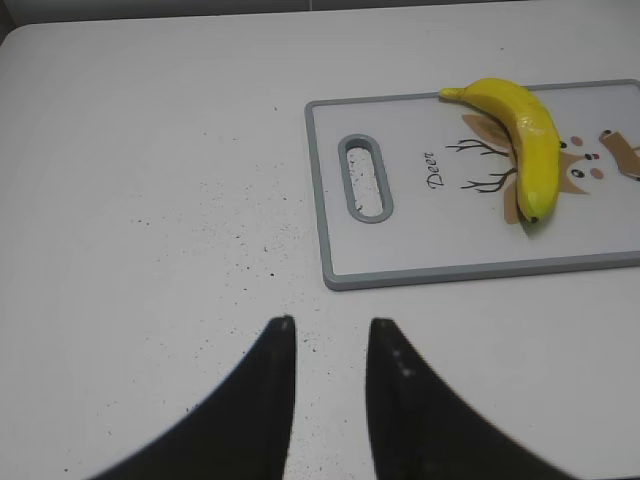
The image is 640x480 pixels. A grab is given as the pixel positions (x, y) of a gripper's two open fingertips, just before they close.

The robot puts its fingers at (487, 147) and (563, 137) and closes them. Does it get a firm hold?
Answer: Yes

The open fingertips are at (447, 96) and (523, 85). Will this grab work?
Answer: No

